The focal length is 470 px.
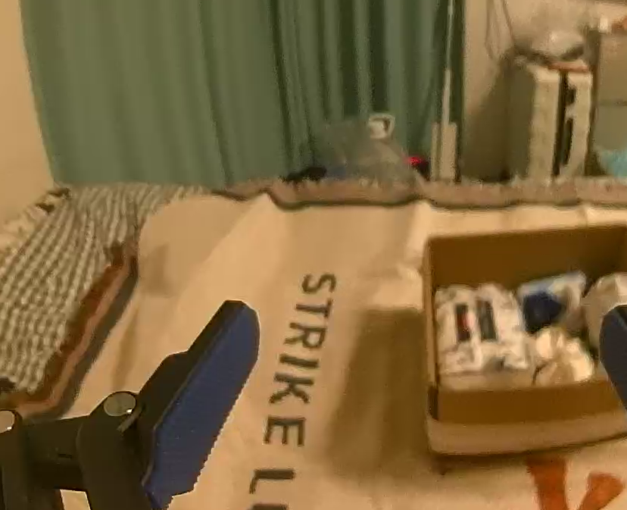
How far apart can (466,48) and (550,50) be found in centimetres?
47.1

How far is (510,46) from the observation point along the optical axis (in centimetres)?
186.5

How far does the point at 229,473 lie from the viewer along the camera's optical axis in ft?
1.272

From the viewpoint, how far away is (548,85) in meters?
1.545

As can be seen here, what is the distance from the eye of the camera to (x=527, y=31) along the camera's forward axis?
1.802m

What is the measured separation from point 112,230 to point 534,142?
1.619 m

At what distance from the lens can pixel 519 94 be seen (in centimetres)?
178.2

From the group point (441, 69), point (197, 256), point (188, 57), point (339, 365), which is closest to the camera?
point (339, 365)

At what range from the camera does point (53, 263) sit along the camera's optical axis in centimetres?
64.2

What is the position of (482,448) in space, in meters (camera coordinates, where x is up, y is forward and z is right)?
(-0.158, 0.331, 0.124)

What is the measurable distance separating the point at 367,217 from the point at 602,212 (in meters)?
0.341

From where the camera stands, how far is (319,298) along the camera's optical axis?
0.542 metres

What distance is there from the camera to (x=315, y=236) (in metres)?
0.634

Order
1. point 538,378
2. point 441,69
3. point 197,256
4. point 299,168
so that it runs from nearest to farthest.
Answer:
point 538,378, point 197,256, point 441,69, point 299,168

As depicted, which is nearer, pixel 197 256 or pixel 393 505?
pixel 393 505

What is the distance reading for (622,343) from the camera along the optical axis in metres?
0.092

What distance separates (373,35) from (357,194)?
166.4 cm

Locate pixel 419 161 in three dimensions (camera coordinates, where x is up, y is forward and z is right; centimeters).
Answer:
(46.7, 225.2, 52.7)

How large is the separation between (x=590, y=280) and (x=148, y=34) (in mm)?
1219

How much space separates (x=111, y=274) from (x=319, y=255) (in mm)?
305

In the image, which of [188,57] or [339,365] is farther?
[188,57]

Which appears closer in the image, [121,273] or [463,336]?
[463,336]

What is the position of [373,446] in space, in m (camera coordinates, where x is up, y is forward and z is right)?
(-0.169, 0.385, 0.045)
